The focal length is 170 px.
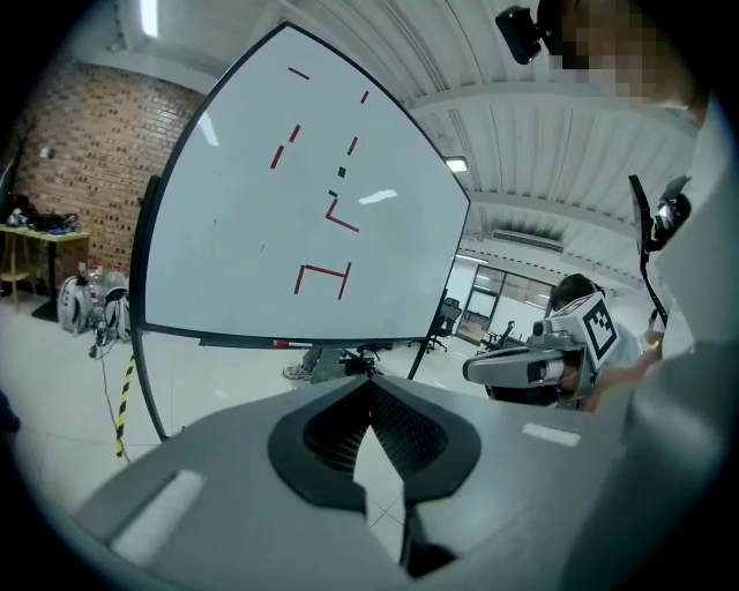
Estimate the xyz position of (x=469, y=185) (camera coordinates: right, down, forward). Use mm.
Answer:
(1570, -1705, 2266)

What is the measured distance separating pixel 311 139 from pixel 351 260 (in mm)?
362

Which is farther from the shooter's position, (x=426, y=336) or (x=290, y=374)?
(x=290, y=374)

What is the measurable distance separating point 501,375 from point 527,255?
16.794 feet

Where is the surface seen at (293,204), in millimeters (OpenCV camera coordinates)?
(-187, -220, 385)

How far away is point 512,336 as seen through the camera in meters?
4.098

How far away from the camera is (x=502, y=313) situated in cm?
440.2

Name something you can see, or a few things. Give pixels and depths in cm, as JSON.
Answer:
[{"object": "marker", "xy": [282, 343], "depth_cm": 44.7}]

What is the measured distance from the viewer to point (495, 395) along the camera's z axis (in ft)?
0.556

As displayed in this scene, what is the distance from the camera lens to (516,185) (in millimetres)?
1760

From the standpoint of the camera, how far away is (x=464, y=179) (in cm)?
218.4

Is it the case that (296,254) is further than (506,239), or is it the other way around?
(506,239)

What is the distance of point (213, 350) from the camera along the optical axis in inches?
54.04

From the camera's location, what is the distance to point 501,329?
14.221 ft

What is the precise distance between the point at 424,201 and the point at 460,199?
14.11 inches

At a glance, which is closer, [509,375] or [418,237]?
[509,375]

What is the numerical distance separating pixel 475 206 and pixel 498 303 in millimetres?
3258

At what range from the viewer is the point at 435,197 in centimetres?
71.0
